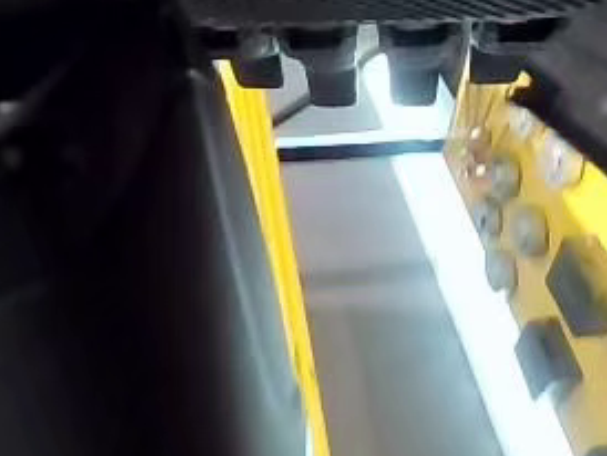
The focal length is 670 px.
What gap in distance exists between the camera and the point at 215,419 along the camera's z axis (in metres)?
0.071

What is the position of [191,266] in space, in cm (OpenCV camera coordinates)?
(-1.1, 0.4, 6.7)

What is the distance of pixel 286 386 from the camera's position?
9.7cm

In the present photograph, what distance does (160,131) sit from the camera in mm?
63

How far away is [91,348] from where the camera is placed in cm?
5.6

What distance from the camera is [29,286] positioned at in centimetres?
5.1

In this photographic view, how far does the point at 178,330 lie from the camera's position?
0.065 metres

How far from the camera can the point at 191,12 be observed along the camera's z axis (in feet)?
0.230

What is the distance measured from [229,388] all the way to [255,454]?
0.012 meters

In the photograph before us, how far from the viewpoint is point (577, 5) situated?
0.073 metres

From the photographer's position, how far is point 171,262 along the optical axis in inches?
2.48

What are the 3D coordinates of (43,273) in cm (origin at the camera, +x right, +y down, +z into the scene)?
(-2.0, 0.3, 5.2)

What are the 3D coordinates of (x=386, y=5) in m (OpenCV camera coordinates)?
(0.010, -0.025, 0.074)

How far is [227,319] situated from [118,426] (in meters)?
0.018
